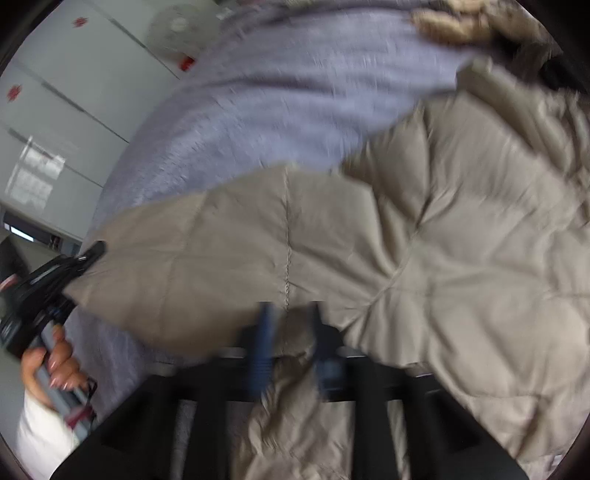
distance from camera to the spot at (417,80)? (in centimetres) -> 22.9 cm.
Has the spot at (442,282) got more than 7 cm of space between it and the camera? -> Yes.
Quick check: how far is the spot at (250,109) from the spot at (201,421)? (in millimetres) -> 462 mm.
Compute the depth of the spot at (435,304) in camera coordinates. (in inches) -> 5.0 in.
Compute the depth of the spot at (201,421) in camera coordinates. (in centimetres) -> 4.6 cm.
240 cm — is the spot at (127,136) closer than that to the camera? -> Yes.
